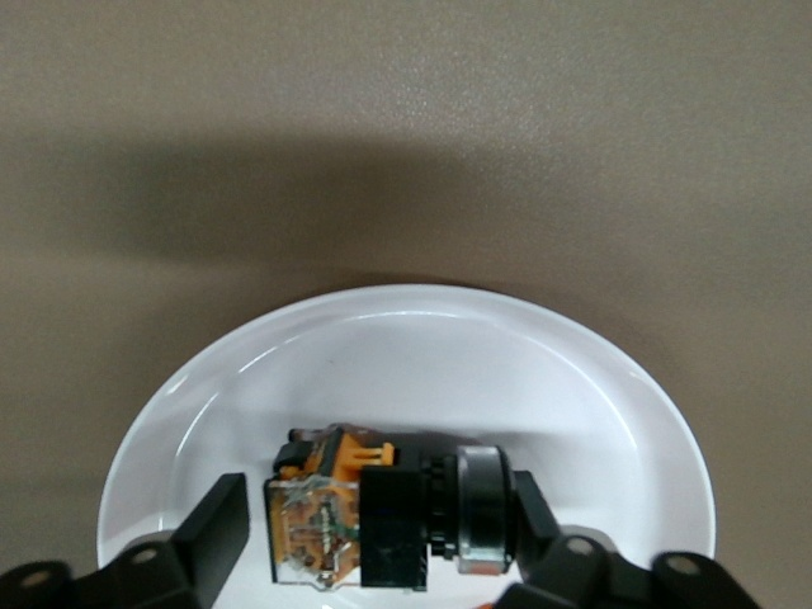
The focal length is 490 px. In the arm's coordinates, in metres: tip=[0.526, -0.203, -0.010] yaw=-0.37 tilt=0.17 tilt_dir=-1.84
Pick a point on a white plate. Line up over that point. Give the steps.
White plate: at (489, 367)
Spot straight below the gripper: (376, 485)
Error right in the picture ~ 0.034 m
Error up in the picture ~ 0.045 m
Picture right, in the arm's axes = (cos(yaw), sin(yaw)) = (cos(-0.37), sin(-0.37)) = (0.932, -0.362)
Picture up, in the arm's axes = (-sin(yaw), cos(yaw)) = (0.362, 0.932)
Move = error right * picture right + error up * picture up = 0.034 * (0.932, -0.362) + 0.045 * (0.362, 0.932) = (0.048, 0.030) m
Goal = tip + move = (0.526, -0.203) + (0.048, 0.030) = (0.574, -0.173) m
Distance to move = sqrt(0.048**2 + 0.030**2) = 0.057 m
Already lined up (within 0.02 m)? 0.057 >= 0.02, so no
